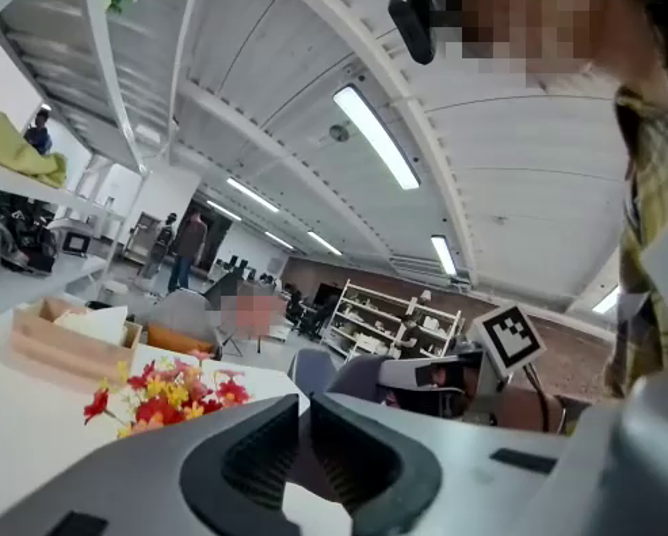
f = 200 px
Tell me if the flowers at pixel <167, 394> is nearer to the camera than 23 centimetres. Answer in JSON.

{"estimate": true}

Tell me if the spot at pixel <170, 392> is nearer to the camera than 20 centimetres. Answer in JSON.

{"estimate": true}

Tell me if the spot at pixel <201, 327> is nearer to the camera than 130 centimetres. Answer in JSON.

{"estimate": true}

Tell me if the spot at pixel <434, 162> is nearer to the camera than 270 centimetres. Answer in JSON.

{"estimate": true}

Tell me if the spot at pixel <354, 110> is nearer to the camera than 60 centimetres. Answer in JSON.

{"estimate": false}

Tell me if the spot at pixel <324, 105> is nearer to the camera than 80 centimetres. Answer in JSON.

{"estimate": false}

